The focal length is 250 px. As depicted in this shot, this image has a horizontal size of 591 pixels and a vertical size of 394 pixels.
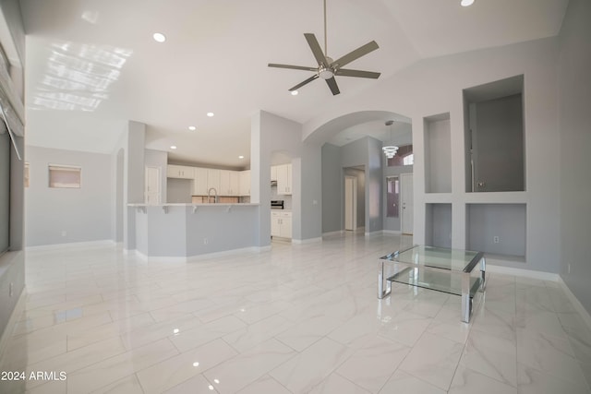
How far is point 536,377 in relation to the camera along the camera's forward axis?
1.54 metres

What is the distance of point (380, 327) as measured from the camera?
7.02 ft

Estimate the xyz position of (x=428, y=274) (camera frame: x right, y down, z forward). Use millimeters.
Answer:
(1658, 970, 3102)

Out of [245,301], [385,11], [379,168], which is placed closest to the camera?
[245,301]

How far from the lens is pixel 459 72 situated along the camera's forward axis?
4109 mm

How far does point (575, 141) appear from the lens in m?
2.67

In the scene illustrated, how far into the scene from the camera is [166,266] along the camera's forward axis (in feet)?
13.8

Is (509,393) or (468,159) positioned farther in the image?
(468,159)

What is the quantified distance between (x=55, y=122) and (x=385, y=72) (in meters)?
6.78

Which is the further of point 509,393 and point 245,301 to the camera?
point 245,301

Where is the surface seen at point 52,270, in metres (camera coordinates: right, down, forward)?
(-3.97, 1.21, 4.05)

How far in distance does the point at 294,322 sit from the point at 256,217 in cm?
352

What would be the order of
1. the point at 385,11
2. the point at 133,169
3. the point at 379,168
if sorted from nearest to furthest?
1. the point at 385,11
2. the point at 133,169
3. the point at 379,168

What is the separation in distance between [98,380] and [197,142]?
6709 mm

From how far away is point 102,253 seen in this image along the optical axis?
5520 millimetres

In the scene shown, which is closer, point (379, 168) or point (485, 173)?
point (485, 173)

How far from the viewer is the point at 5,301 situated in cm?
195

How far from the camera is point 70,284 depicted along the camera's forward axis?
334cm

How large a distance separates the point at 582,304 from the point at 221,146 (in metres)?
7.93

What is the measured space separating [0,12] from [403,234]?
925 centimetres

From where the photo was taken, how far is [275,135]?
230 inches

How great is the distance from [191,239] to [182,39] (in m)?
3.19

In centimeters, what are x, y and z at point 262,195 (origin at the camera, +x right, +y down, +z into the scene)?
(-73, -4, 553)
